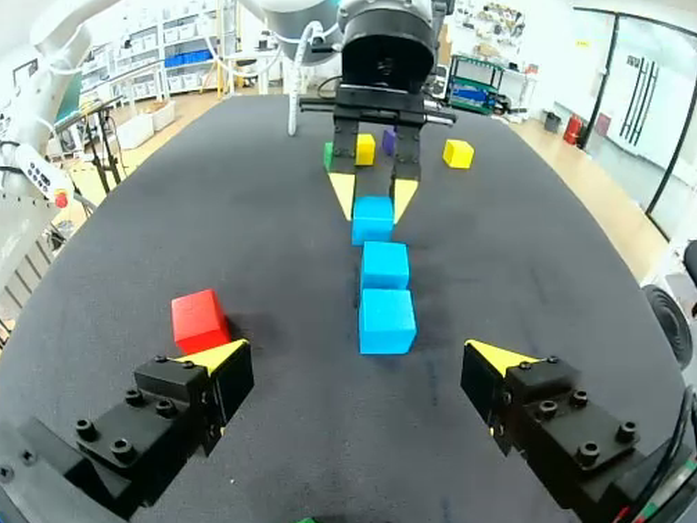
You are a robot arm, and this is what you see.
Applying a synthetic depth-of-field filter focused right near the lens, which would lose less detail, the yellow cube located at <459, 151> or the red cube located at <197, 315>?

The red cube

Reading this image like a line of English text, which would you reach first, the red cube located at <197, 315> or the yellow cube located at <459, 151>?

The red cube

Relative to the yellow cube located at <459, 151>, is the camera's pointing error a leftward one?

Yes

Sweeping the blue cube located at <388, 328> away from the red cube located at <197, 315> means moving it which way in the image, right or left?

Right

